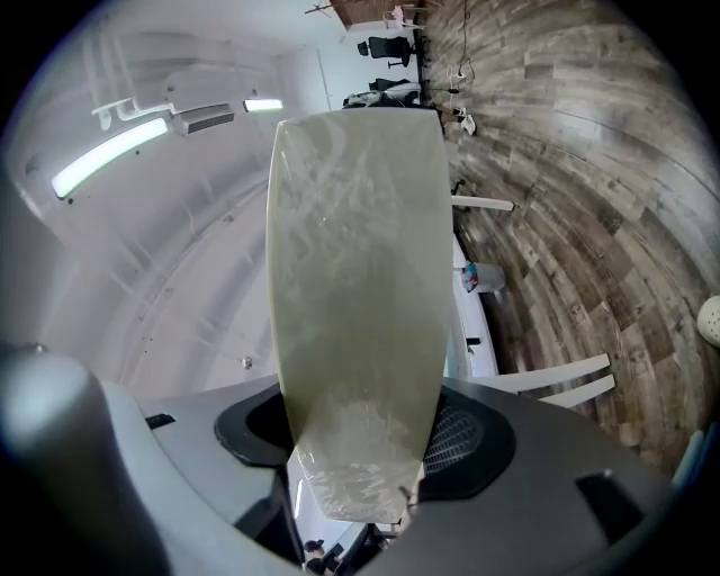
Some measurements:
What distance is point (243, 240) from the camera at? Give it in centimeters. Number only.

275.4

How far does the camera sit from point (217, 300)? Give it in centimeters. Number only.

223.0

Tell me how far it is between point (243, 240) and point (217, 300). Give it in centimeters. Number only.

122.5

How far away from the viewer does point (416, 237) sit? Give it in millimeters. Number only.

61

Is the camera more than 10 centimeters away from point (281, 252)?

Nope

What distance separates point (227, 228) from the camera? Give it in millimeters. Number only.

2355

